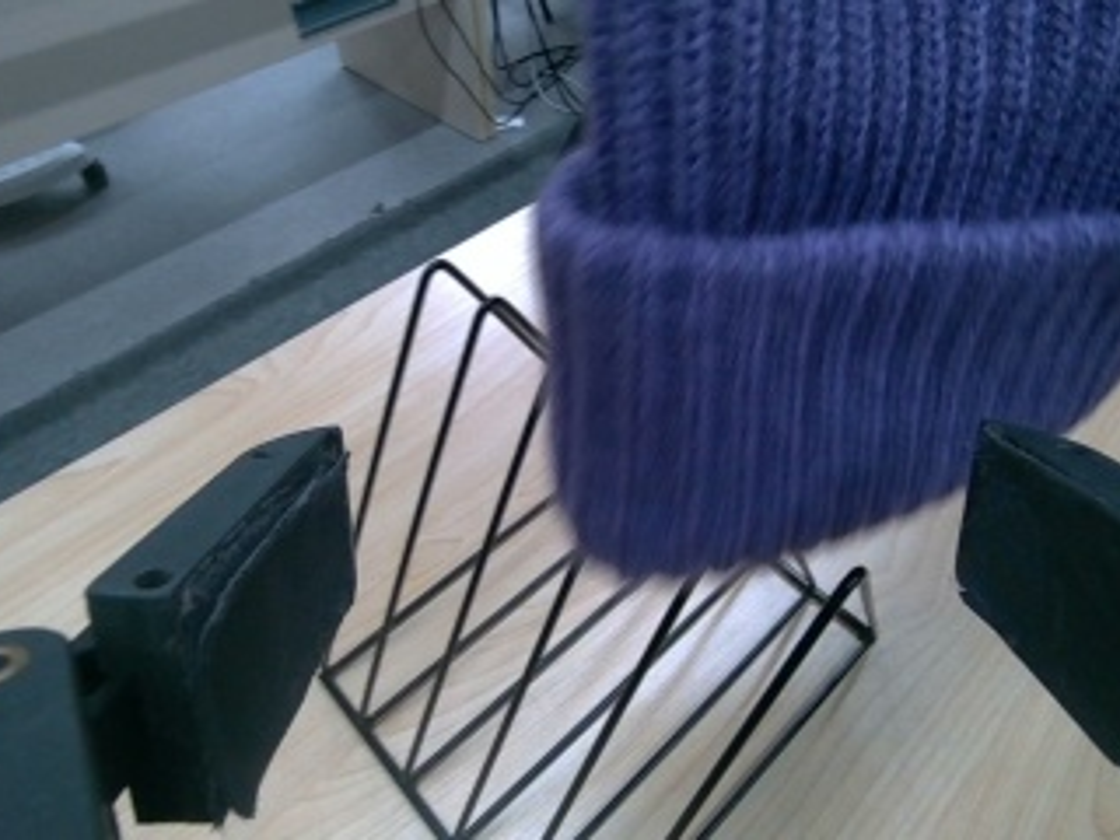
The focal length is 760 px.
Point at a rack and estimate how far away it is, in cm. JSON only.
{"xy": [575, 701], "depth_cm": 32.6}
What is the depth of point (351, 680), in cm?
33.2
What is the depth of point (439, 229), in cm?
151.7
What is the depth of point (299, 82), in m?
1.897
